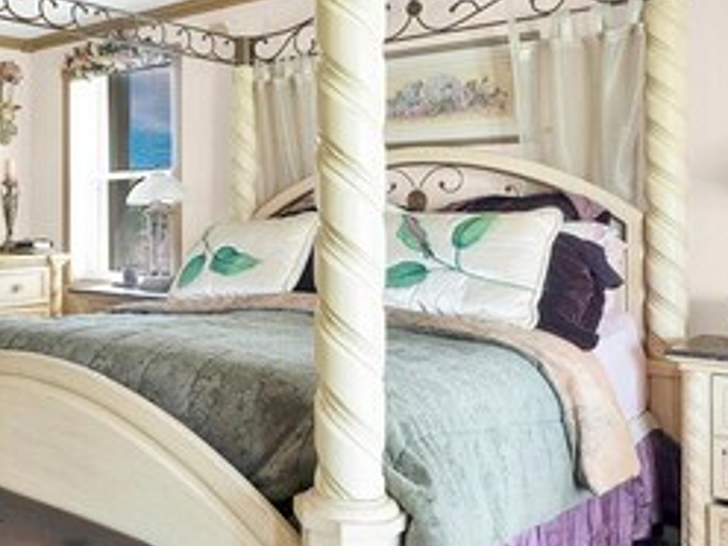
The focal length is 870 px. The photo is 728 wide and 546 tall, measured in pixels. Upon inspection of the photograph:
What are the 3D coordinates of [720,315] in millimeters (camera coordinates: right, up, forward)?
(1181, -145, 3471)

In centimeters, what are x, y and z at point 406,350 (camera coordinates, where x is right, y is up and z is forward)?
(9, -21, 243)

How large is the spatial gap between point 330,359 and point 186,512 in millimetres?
529

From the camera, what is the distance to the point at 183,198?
15.6ft

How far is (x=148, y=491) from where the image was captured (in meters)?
1.87

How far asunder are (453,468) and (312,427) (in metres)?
0.32

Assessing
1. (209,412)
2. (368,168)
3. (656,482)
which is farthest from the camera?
(656,482)

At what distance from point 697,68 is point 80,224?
3562 mm

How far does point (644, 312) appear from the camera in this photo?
343 centimetres

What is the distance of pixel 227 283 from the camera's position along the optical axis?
11.4 ft

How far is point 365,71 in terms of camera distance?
1570 millimetres

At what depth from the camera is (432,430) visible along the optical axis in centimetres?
188

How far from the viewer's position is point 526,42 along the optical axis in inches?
148

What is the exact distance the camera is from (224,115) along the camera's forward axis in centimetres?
465

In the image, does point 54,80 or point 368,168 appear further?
point 54,80

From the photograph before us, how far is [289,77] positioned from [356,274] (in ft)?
9.36

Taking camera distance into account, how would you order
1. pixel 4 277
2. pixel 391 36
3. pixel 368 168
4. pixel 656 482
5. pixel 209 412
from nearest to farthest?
pixel 368 168 < pixel 209 412 < pixel 656 482 < pixel 391 36 < pixel 4 277

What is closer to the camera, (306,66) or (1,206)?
(306,66)

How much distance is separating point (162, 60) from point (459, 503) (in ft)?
12.5

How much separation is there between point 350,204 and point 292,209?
2618 mm

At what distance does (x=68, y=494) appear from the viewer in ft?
6.60

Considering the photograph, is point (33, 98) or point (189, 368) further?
point (33, 98)

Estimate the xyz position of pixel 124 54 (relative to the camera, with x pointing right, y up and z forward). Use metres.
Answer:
(-1.42, 1.31, 5.00)
